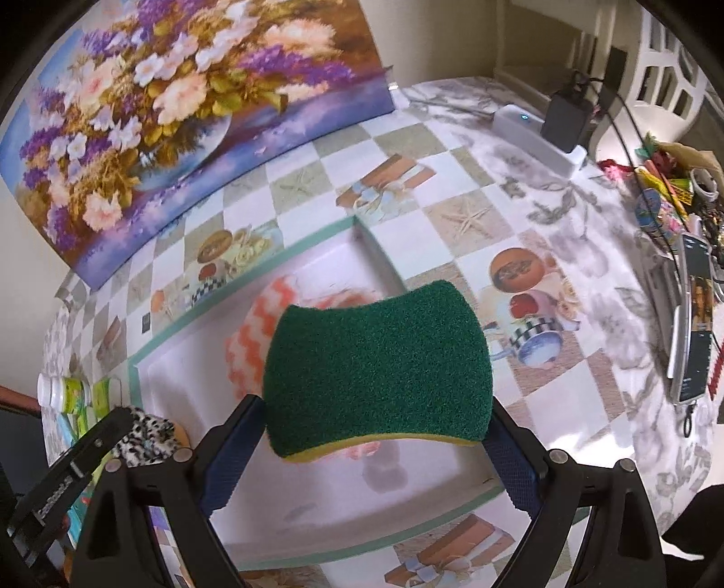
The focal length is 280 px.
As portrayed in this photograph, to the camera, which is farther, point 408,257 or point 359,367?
point 408,257

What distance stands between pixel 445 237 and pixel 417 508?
220 millimetres

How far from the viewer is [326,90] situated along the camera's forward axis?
0.834ft

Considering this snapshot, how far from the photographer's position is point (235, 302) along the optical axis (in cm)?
23.8

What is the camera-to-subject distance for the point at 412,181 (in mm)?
252

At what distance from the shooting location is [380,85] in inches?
10.33

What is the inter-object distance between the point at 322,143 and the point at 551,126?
0.274m

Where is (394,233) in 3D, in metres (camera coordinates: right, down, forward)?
(0.024, -0.075, 0.238)

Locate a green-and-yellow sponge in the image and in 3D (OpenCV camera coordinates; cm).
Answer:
(380, 361), at (0.5, 1.7, 10.8)

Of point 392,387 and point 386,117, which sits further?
point 386,117

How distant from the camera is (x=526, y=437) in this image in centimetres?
7.4

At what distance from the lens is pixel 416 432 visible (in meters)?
0.091

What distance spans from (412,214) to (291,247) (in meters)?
0.113

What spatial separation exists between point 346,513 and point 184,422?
175 millimetres

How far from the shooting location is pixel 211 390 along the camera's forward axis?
0.728 feet

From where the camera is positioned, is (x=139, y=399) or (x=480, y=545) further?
(x=139, y=399)

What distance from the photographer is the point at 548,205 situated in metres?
0.219

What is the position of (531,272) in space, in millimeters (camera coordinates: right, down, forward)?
(139, -39, 204)

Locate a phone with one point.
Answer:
(692,316)
